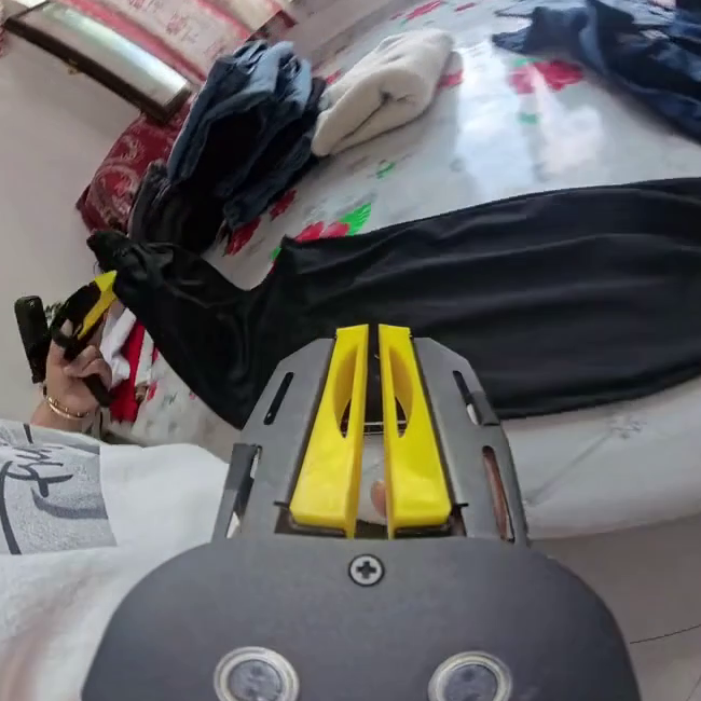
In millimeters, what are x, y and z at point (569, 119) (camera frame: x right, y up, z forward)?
(308, 317, 275)

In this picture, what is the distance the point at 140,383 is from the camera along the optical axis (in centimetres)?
84.6

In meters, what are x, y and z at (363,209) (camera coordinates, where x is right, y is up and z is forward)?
(0.023, 0.235, 0.474)

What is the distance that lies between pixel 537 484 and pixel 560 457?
0.029 meters

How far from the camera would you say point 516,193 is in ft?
0.987

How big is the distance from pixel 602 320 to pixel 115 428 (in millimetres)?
1407

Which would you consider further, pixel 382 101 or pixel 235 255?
pixel 235 255

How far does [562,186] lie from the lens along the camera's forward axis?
26.5 cm

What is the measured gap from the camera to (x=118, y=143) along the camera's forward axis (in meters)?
1.040

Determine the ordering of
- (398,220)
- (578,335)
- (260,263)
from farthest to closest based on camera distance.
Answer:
(260,263)
(398,220)
(578,335)

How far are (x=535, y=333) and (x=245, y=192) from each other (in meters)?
0.744

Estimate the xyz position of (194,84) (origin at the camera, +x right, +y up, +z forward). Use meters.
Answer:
(-0.850, 1.421, 1.108)

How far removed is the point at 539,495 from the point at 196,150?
2.707ft

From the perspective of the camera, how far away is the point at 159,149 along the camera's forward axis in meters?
1.178

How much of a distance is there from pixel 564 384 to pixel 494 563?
0.749 feet

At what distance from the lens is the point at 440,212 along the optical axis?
1.201ft

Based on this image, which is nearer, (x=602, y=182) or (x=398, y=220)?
(x=602, y=182)

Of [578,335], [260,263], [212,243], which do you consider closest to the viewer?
[578,335]

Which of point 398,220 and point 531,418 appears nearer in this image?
point 531,418

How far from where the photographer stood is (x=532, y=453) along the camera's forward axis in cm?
22.3

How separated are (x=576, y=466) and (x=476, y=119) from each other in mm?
511

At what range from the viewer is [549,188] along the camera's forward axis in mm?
274

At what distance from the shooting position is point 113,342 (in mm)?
861
